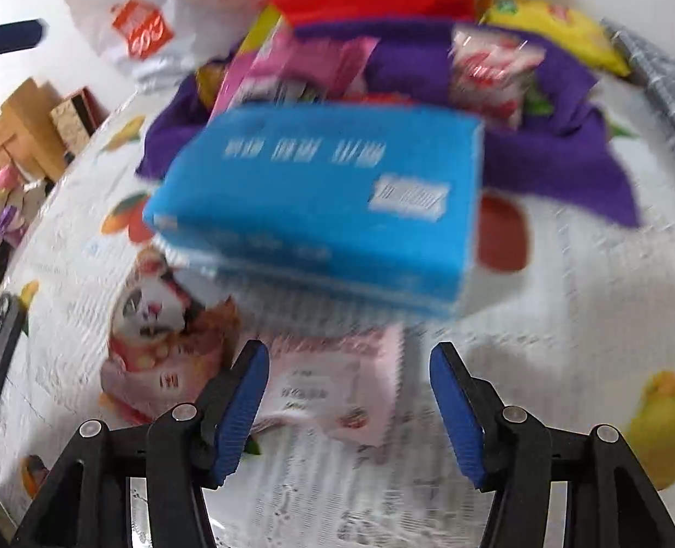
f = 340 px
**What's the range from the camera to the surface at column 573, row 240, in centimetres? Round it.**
15 cm

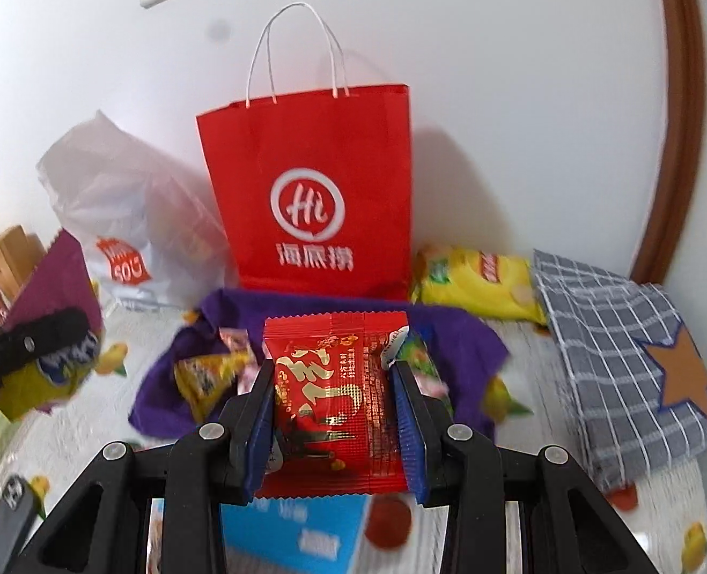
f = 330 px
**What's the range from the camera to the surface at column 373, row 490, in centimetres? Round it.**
9 cm

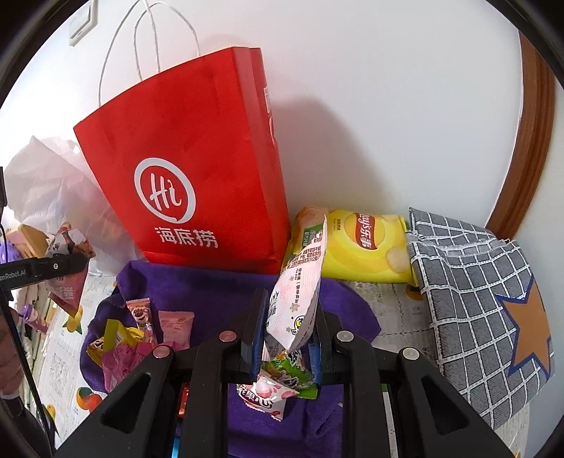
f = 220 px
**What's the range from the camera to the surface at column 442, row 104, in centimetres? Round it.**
20 cm

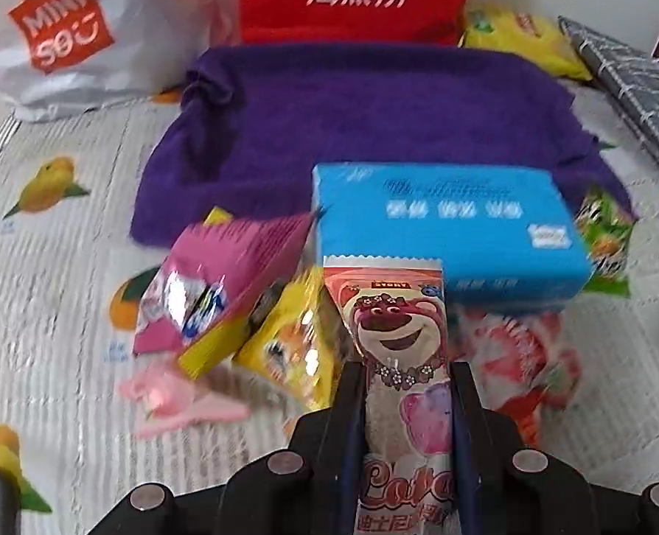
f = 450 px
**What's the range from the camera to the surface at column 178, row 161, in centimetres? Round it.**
29 cm

